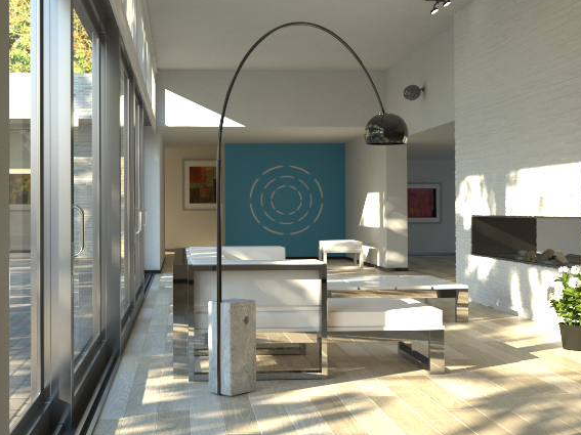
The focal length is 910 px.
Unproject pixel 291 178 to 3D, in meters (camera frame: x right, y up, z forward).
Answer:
(0.02, 0.74, 17.16)

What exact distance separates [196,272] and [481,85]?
16.1 feet

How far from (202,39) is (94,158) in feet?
19.3

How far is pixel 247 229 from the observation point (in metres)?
17.1

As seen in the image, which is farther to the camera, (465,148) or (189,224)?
(189,224)

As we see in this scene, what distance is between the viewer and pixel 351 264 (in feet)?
48.7

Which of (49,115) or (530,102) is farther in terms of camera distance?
(530,102)

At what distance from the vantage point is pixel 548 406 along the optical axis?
14.5 ft

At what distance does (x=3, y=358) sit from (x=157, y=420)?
2.20 metres

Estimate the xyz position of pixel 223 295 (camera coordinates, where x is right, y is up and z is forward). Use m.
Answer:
(-0.38, -0.44, 5.11)

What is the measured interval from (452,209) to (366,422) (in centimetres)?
1490

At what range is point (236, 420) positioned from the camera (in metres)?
4.10

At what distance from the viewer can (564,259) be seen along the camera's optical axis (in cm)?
797

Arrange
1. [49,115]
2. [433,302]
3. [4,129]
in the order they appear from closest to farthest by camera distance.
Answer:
[4,129] < [49,115] < [433,302]

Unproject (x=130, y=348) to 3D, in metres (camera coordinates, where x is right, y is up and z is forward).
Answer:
(-1.10, -0.90, 6.20)

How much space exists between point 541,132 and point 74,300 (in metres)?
4.57

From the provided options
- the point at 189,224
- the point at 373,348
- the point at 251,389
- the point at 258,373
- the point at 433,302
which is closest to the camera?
the point at 251,389

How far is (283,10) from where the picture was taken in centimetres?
956

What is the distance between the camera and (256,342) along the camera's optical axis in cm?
513

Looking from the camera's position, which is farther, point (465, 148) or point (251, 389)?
point (465, 148)

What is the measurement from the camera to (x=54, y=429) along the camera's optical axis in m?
3.96

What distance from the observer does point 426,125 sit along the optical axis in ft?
38.0

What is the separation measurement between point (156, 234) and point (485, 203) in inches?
235
